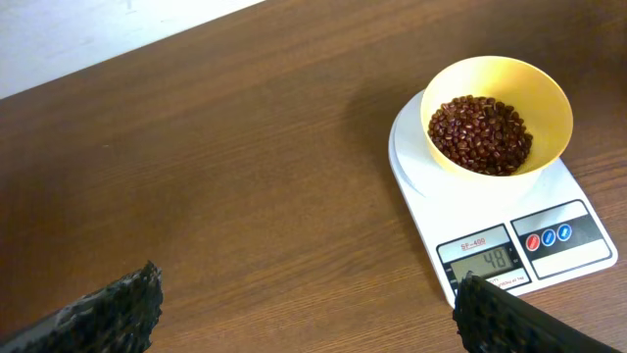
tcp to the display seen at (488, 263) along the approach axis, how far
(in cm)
15.6 cm.
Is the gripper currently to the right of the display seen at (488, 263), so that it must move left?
No.
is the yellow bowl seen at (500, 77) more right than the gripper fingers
Yes.
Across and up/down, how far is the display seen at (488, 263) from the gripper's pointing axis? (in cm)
16.1 cm right; 12.7 cm down.
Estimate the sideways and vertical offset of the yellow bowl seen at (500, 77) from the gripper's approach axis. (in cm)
17.7 cm right; 2.5 cm up.
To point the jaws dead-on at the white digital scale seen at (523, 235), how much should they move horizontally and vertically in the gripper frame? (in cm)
19.4 cm right; 10.5 cm down.
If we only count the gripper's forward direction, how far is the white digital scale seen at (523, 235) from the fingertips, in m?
0.168 m.
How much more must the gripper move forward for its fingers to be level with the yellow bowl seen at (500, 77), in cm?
24.0 cm.
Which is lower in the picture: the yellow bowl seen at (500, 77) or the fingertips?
The fingertips.
